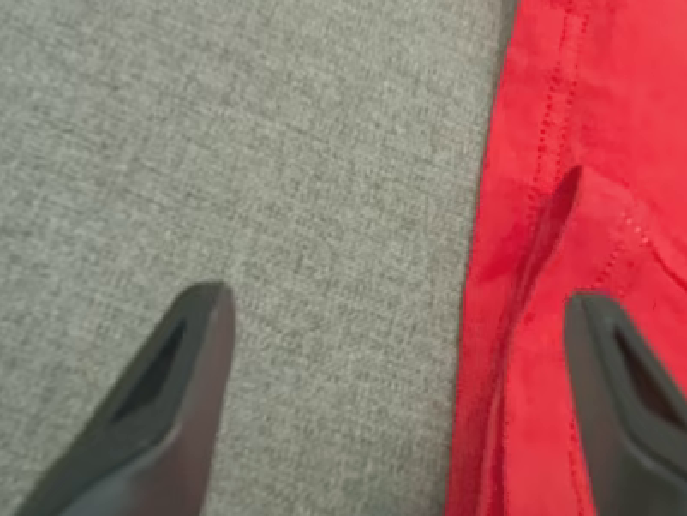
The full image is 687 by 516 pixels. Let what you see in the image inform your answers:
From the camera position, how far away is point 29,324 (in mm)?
127

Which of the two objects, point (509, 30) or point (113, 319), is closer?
point (113, 319)

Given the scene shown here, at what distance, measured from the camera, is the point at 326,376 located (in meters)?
0.140

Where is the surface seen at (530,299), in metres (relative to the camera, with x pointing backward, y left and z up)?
(-0.151, -0.034, -0.007)

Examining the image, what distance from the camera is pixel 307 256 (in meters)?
0.150

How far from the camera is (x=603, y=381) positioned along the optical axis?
88 millimetres

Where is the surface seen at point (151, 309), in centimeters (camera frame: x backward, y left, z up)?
(-13.5, 3.0, -0.8)

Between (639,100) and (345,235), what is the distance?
0.087 metres

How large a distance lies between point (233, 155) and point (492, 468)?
7.3 cm

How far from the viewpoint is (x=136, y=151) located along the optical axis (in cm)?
14.9

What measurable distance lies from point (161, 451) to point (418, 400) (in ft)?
0.235

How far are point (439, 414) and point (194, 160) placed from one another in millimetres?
63

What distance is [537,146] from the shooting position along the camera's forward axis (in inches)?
7.07

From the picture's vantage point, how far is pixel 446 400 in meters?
0.145

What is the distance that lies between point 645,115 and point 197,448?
0.148 metres

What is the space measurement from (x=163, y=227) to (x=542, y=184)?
7.9 cm

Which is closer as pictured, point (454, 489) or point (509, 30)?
point (454, 489)

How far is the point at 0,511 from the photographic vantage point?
0.114 meters

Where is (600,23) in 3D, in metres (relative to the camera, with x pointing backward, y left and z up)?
(-0.200, -0.062, 0.057)

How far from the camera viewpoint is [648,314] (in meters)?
0.169
